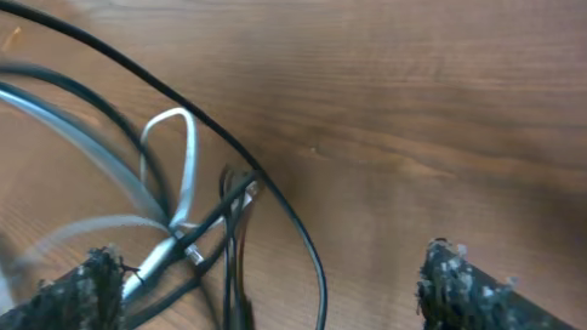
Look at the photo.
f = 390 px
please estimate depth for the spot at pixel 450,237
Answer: Its depth is about 0.285 m.
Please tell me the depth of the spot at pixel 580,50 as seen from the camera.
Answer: 0.301 m, roughly.
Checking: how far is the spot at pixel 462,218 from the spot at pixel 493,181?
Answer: About 0.034 m apart.
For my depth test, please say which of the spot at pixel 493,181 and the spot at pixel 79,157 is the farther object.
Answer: The farther one is the spot at pixel 79,157.
